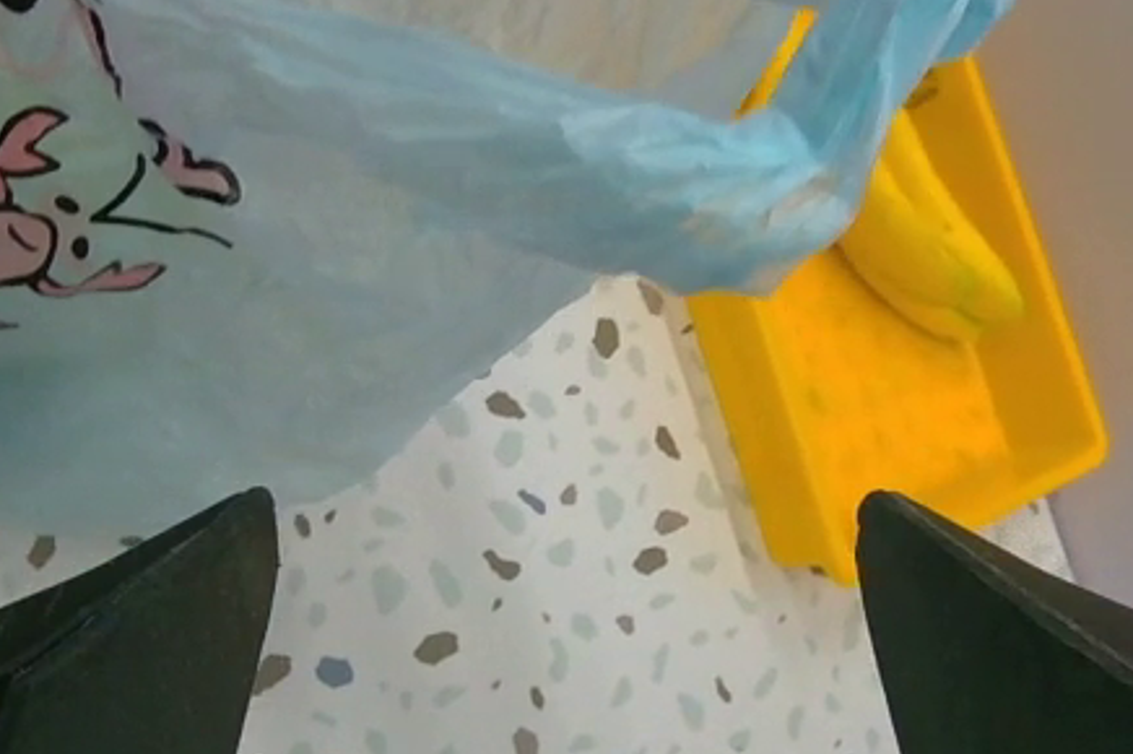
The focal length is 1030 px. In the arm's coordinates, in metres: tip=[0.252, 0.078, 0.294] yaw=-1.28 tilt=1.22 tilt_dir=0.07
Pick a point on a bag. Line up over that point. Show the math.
Bag: pixel (123, 237)
Spot straight below the gripper: (187, 621)
Offset right in the picture ≈ -0.053 m
Offset up in the picture ≈ 0.084 m
Picture right, in the arm's axes = (cos(yaw), sin(yaw)) = (cos(-1.28), sin(-1.28)) = (0.287, -0.958)
Picture up, in the arm's axes = (-sin(yaw), cos(yaw)) = (0.958, 0.287)
Move = offset right × picture right + offset up × picture up = -0.053 × (0.287, -0.958) + 0.084 × (0.958, 0.287) = (0.065, 0.075) m
Target = tip + move = (0.252, 0.078) + (0.065, 0.075) = (0.317, 0.153) m
Length of the move = √(0.065² + 0.075²) = 0.099 m
Lined up already (within 0.02 m)? 0.099 ≥ 0.02, so no
